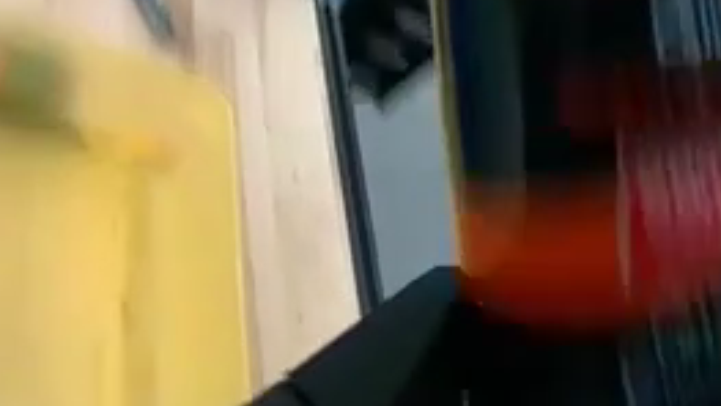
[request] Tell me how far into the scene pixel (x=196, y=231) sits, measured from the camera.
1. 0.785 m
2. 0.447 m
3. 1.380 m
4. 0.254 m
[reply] 2
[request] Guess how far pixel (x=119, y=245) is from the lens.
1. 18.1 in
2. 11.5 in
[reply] 1
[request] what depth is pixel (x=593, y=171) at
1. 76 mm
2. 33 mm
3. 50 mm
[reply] 1
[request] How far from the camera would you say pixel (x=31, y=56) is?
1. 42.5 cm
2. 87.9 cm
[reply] 1
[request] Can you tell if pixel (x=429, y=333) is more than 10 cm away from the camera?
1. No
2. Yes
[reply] 1
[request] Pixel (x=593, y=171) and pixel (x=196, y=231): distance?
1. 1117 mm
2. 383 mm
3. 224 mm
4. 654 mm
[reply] 2
